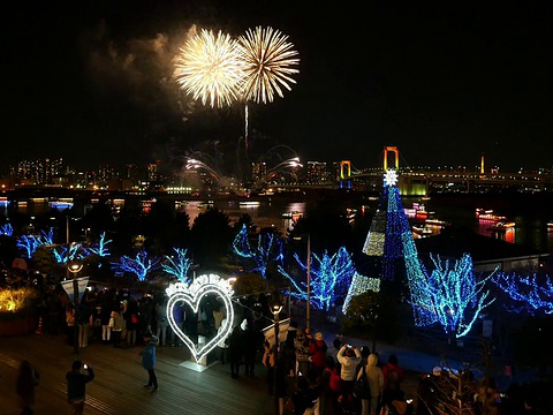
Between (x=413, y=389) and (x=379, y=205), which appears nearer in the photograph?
(x=413, y=389)

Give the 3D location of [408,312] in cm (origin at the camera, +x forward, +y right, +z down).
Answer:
(1223, 287, 229)

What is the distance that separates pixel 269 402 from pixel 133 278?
46.7 ft

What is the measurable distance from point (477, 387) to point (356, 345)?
17.8 ft

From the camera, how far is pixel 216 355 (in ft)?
32.4

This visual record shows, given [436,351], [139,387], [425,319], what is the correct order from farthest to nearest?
[425,319] → [436,351] → [139,387]

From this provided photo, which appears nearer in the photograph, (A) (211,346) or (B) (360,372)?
(B) (360,372)

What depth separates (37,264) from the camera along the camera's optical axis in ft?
64.8

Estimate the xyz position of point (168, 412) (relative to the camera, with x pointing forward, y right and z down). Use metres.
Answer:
(7.66, -1.47, 2.80)

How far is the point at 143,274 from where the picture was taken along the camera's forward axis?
65.3 feet

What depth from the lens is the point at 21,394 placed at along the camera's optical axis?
6.72m

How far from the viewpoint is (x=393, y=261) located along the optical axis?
1256 centimetres

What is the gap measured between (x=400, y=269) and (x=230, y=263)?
1201cm

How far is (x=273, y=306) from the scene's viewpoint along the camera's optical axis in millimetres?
8070

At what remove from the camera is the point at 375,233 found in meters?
12.8

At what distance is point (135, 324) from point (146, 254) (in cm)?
1244

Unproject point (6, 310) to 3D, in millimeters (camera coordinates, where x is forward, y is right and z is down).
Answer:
(10809, -5220, 1994)

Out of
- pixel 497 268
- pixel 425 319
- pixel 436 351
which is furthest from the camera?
pixel 497 268

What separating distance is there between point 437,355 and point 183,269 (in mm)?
11226

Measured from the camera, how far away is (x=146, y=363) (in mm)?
8172

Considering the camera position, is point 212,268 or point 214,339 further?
point 212,268

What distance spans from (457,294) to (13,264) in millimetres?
13526

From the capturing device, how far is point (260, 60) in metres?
20.1
